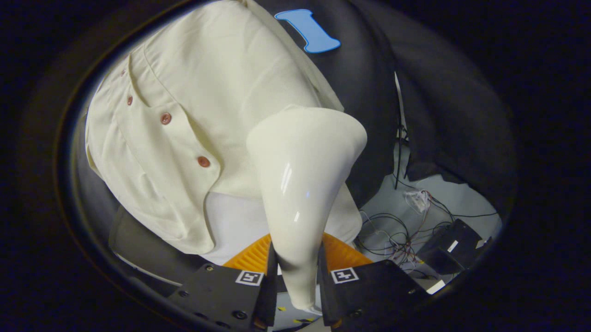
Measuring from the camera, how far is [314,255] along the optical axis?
0.100 meters

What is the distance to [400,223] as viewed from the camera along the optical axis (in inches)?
29.76

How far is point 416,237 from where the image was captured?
640 millimetres

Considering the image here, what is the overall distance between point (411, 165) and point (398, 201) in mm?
297

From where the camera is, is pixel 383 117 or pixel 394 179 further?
pixel 394 179

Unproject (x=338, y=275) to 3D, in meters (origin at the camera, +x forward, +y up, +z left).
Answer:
(0.061, -0.063, -0.021)

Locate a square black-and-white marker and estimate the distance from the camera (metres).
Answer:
[345,275], 0.059 metres

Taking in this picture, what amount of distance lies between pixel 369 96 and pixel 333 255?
585 millimetres

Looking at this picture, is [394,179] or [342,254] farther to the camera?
[394,179]

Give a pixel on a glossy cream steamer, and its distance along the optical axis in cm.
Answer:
(300, 184), 10.0 cm

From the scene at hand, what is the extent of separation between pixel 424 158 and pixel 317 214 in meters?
1.052

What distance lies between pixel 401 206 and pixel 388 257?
406 mm

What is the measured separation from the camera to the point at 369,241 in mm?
770

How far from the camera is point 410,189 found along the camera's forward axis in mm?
855

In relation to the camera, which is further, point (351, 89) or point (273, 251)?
point (351, 89)

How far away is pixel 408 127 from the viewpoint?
63.4 centimetres

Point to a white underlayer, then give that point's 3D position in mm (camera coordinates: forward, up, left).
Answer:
(236, 225), at (185, -85, 87)

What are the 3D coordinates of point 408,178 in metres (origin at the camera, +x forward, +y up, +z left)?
(0.886, -0.055, -0.796)

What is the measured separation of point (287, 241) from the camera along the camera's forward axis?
100 millimetres

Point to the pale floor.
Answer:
[466, 198]

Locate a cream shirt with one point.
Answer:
(202, 102)

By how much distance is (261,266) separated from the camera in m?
0.079

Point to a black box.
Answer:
[450,242]
